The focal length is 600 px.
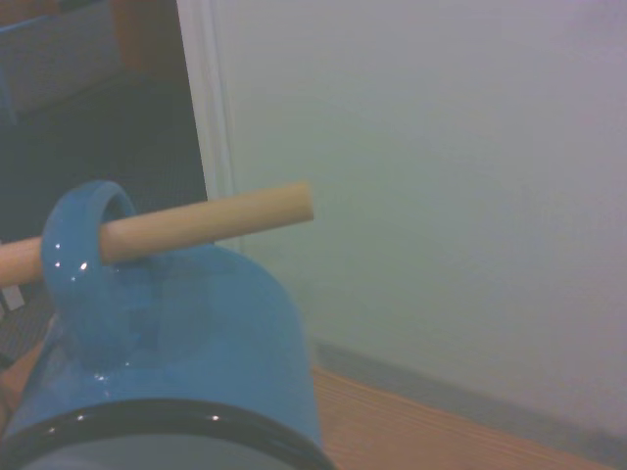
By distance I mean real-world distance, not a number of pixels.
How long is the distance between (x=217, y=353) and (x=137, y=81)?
10.323ft

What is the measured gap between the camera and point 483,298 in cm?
73.9

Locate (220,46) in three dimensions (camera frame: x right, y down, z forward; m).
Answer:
(-0.112, -0.237, 0.747)

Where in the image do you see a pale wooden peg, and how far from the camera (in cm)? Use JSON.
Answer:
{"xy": [197, 230], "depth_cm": 13.6}

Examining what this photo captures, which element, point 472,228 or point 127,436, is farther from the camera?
point 472,228

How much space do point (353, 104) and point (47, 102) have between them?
8.492 ft

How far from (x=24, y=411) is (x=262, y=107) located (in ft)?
2.153

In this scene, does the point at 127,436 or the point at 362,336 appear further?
the point at 362,336

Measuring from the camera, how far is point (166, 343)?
0.144 m

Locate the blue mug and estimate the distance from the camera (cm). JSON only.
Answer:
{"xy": [177, 343], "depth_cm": 14.4}

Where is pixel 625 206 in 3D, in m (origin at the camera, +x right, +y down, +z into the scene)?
(0.312, -0.032, 0.604)

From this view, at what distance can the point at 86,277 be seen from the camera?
0.423 ft

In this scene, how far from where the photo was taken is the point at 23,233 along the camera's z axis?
1.962 metres

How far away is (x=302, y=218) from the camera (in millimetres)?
139

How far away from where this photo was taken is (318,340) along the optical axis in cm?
93.2

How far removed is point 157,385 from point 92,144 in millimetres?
2540

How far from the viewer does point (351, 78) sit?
2.228ft

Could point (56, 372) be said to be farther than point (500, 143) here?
No

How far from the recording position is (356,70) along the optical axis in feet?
2.204
